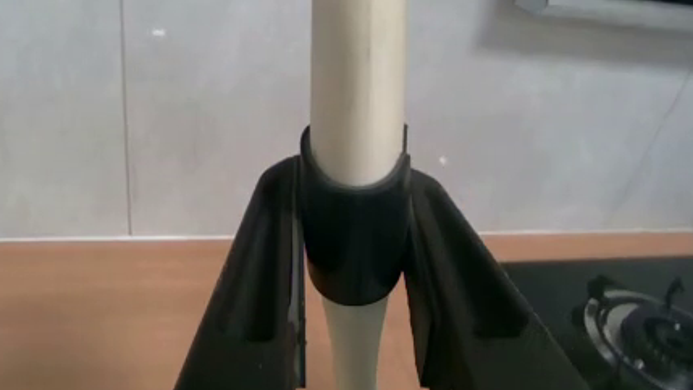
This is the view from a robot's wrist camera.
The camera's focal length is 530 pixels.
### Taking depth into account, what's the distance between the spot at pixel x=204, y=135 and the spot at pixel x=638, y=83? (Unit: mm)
606 millimetres

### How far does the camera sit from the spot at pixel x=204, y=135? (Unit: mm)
649 millimetres

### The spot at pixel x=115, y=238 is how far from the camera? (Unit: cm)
65.7 centimetres

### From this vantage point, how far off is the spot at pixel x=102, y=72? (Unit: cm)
56.6 centimetres

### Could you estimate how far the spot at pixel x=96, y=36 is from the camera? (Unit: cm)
54.4 centimetres

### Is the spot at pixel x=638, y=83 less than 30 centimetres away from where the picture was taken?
No

